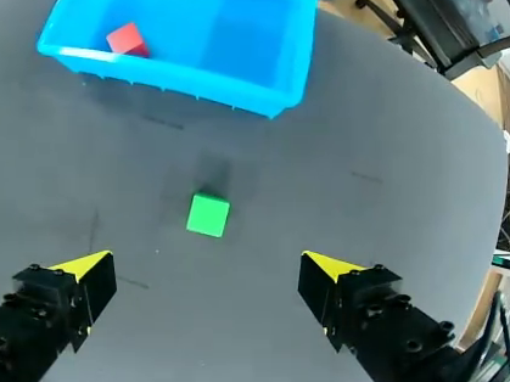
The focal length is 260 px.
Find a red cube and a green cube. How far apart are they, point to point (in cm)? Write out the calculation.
Red cube: at (127, 38), depth: about 20.6 cm
Green cube: at (209, 214), depth: about 20.5 cm
Offset in the image plane: about 17.5 cm
Depth offset = 20.6 - 20.5 = 0.1 cm
Straight-line distance = sqrt(offset in the image plane^2 + depth offset^2) = sqrt(17.5^2 + 0.1^2) = 17.5 cm
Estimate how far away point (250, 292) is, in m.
0.232
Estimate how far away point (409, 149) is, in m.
0.242
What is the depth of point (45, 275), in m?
0.063
